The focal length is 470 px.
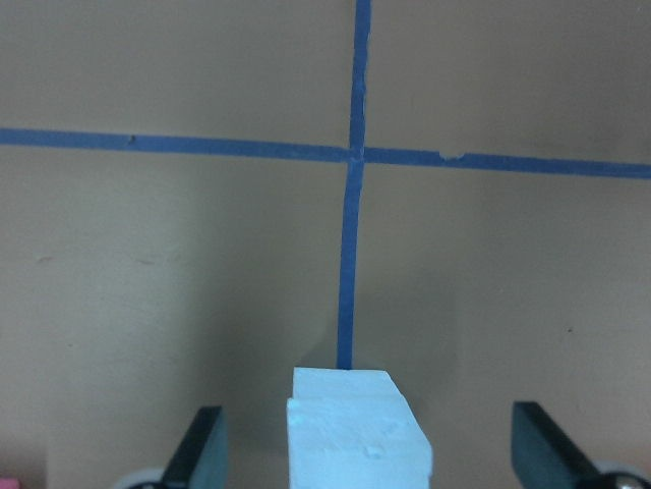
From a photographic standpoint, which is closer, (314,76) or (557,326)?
(314,76)

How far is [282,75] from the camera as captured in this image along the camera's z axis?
0.30 m

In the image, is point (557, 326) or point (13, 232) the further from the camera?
point (557, 326)

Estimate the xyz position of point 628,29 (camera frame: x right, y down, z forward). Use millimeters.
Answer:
(197, -143, 309)

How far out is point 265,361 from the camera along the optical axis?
1.007 ft

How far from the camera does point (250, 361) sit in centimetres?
30.6

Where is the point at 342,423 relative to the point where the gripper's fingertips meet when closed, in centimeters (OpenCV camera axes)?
(-0.6, 2.8, 6.8)

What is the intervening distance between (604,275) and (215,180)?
0.27 m

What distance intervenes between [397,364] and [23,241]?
0.25m

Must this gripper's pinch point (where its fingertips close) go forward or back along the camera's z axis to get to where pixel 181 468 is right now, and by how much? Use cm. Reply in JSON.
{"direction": "back", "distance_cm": 4.8}

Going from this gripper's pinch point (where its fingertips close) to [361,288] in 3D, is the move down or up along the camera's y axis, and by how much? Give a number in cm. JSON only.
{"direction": "up", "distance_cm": 3.0}

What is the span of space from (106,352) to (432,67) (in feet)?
0.91

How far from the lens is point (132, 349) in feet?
0.99

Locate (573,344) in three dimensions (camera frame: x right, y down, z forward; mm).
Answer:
(167, 67, 321)

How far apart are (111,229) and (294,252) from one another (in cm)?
11.5

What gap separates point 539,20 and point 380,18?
0.10 m

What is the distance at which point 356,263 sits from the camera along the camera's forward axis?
0.31 metres

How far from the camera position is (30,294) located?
0.29 meters

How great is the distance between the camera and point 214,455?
0.13 metres

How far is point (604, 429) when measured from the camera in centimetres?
32.7

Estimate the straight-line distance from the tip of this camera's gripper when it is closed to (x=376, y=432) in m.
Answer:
0.07

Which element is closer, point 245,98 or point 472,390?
point 245,98

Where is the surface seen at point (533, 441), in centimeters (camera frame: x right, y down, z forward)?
(5.6, 5.3, 12.9)

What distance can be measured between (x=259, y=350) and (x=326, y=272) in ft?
0.22

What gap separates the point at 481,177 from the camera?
0.31 meters
